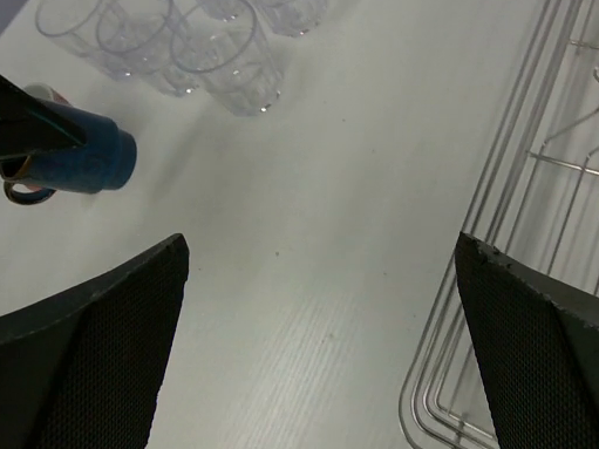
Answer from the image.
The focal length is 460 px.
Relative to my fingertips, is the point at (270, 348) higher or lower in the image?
lower
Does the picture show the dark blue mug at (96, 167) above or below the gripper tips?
above
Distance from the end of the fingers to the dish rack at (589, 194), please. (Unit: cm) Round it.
roughly 28 centimetres
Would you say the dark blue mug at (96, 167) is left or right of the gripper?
left
